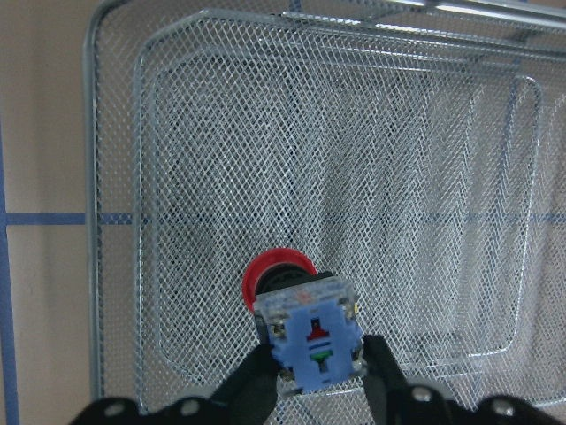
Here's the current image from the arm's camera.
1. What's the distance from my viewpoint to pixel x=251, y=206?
Its depth is about 0.315 m.
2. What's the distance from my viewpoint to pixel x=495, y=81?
Its depth is about 0.322 m.
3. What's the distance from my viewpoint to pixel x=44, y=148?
Its depth is about 0.317 m.
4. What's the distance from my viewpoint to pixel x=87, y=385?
Its depth is about 0.358 m.
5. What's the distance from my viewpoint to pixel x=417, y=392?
Its depth is about 0.115 m.
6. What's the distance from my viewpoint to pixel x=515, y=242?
Its depth is about 0.355 m.
